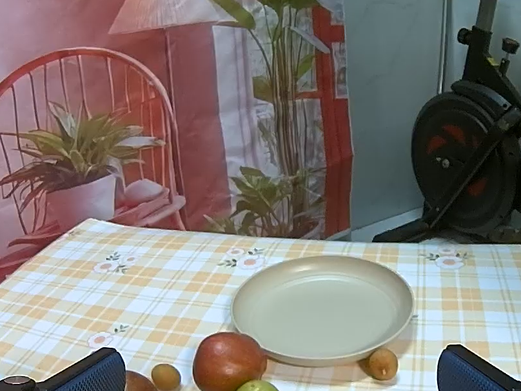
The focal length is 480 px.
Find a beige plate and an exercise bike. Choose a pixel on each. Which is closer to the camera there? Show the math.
Beige plate: at (329, 308), depth ≈ 53.7 cm
Exercise bike: at (483, 160), depth ≈ 137.7 cm
Depths: 53.7 < 137.7
Closer: beige plate
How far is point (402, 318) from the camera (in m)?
0.49
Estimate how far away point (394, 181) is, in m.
1.80
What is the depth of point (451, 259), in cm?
62.0
